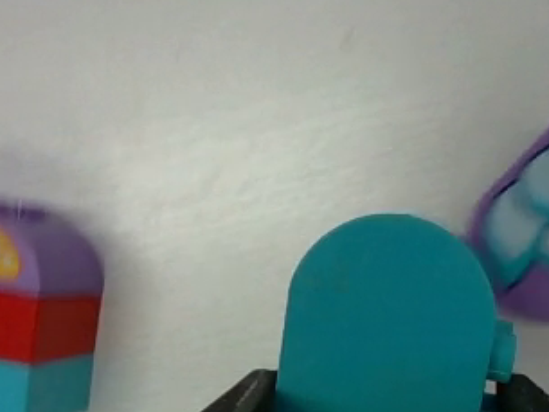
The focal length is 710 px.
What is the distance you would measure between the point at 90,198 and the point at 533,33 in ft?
0.468

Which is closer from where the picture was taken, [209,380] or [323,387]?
[323,387]

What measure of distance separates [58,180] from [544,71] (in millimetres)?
152

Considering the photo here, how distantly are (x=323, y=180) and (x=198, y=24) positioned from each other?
0.062 m

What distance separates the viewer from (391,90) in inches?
8.20

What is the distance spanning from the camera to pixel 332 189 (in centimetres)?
21.1

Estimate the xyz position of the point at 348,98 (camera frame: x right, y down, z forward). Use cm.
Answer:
(2.2, -3.1, 21.2)

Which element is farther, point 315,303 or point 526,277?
point 526,277

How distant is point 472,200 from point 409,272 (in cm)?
7.7

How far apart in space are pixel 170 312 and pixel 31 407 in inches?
1.84

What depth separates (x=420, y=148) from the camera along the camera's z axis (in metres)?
0.204

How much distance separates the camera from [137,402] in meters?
0.224

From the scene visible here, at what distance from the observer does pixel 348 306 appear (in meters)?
0.130

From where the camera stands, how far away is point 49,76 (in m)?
0.243

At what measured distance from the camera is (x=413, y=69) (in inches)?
8.15

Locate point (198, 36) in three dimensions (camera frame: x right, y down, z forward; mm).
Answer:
(-22, -51, 228)

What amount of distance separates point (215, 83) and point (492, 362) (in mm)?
131

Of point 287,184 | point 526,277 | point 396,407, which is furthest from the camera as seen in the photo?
point 287,184

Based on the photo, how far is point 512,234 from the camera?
0.534ft

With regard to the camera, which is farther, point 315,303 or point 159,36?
point 159,36

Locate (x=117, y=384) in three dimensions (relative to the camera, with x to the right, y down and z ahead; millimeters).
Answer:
(-48, 56, 227)

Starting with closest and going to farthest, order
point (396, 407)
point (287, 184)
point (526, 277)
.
point (396, 407), point (526, 277), point (287, 184)

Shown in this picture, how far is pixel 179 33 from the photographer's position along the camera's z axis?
23.1 centimetres
